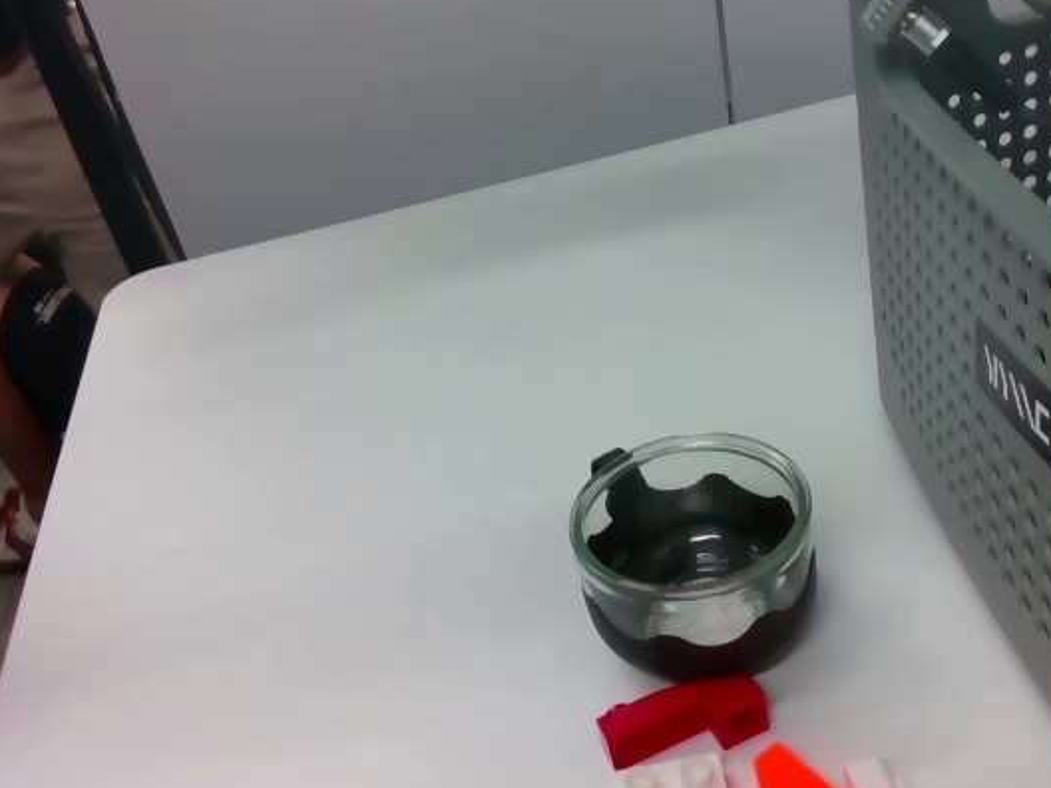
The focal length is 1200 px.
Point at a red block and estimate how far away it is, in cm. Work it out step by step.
Pixel: (731, 709)
Endpoints: (604, 736), (766, 705)
Size in the image = sqrt((766 - 604)^2 + (736 - 705)^2) = 165 px
Actual size: about 4.8 cm
Depth = focal length * actual size / size in the image = 1200 * 4.8 / 165 = 34.9 cm
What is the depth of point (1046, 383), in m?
0.28
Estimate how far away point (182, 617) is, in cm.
44.3
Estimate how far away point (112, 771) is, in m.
0.39
